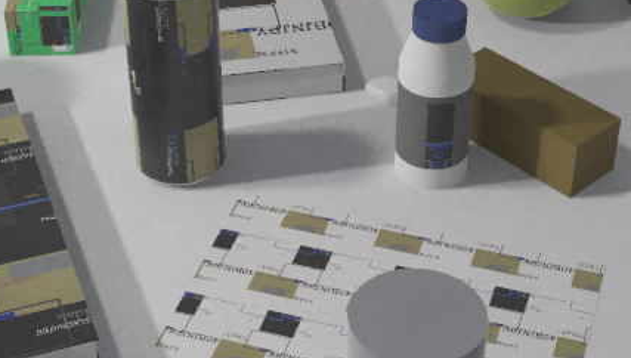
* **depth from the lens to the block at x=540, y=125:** 0.83 metres.
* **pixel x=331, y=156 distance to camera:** 0.87 metres.
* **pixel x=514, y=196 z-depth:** 0.84 metres.
